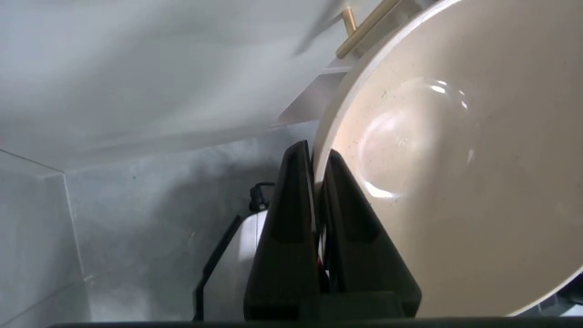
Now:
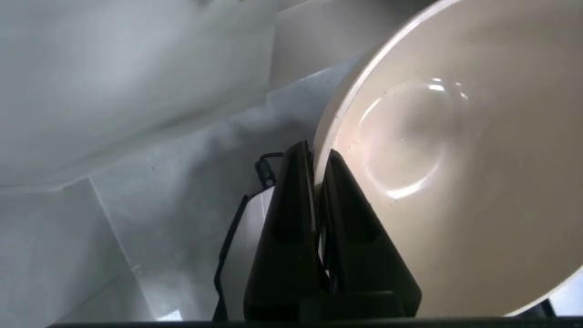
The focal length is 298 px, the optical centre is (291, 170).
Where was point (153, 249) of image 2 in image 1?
[115, 260]
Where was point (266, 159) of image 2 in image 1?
[260, 187]
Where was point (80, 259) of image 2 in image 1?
[49, 255]
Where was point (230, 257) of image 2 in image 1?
[218, 267]
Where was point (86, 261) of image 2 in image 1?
[53, 258]
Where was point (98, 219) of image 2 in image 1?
[67, 219]
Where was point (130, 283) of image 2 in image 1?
[82, 294]
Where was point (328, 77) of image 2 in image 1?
[306, 130]
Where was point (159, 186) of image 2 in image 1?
[138, 197]
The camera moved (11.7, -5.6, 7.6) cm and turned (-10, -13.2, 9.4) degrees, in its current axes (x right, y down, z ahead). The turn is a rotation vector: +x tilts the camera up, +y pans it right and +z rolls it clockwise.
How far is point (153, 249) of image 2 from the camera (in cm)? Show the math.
Match in image 1: (115, 260)
Lens distortion: small
Without the rotation = (115, 260) rotated by (10, 13.2, -9.4) degrees = (213, 219)
Disparity in x = 213 - 153 = 60 px
Pixels from centre = 213 - 291 = -78 px
Depth = (focal length * move right - pixels from centre * move ahead) / disparity = (298 * 11.7 - (-78) * 7.6) / 60 = (3486.6 - (-592.8)) / 60 = 4079.4 / 60 = 68.0 cm
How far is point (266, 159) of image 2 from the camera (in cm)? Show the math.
Match in image 1: (260, 187)
Lens distortion: small
Without the rotation = (260, 187) rotated by (10, 13.2, -9.4) degrees = (328, 134)
Disparity in x = 328 - 266 = 62 px
Pixels from centre = 328 - 291 = 37 px
Depth = (focal length * move right - pixels from centre * move ahead) / disparity = (298 * 11.7 - 37 * 7.6) / 62 = (3486.6 - 281.2) / 62 = 3205.4 / 62 = 51.7 cm
